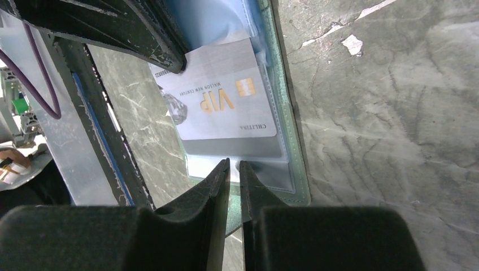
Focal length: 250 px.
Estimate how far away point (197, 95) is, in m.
0.150
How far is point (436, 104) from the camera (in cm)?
8.3
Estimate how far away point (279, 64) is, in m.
0.115
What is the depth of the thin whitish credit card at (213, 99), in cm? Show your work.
Physical size ≈ 5.4 cm
Endpoints: (198, 48), (226, 138)
Size in the image = √((226 - 198)² + (138 - 48)²) = 94 px
Depth = focal length · physical size / size in the image = 250 · 5.4 / 94 = 14.4 cm
